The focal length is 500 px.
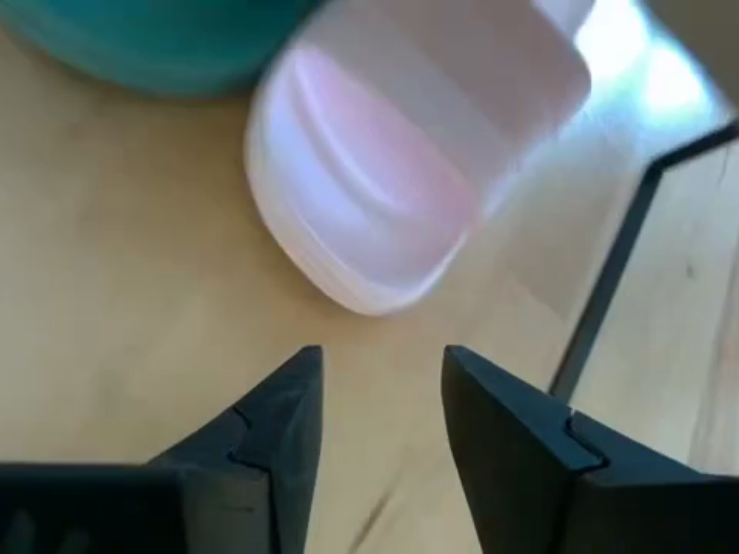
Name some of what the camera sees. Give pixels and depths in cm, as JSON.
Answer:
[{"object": "pink slide", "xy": [367, 170], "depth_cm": 17.8}]

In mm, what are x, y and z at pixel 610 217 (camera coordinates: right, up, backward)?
(125, 31, -272)

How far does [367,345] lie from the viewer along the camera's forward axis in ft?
0.613

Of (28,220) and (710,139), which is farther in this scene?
(710,139)

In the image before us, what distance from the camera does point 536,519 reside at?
69 mm

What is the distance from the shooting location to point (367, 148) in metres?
0.178

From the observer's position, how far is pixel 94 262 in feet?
0.487

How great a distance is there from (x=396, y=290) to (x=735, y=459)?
0.222 meters

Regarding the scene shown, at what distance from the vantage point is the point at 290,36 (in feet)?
0.572

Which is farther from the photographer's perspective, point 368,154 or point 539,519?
point 368,154

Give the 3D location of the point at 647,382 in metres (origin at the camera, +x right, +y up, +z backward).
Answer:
(0.135, -0.052, -0.255)

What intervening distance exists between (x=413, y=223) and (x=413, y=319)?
0.040m

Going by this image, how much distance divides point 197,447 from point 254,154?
11.9cm

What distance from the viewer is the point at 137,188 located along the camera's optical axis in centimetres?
16.0

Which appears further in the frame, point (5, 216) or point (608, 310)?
point (608, 310)

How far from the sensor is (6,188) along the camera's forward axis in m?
0.141

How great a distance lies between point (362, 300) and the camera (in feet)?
0.556

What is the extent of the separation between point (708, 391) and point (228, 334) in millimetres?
253
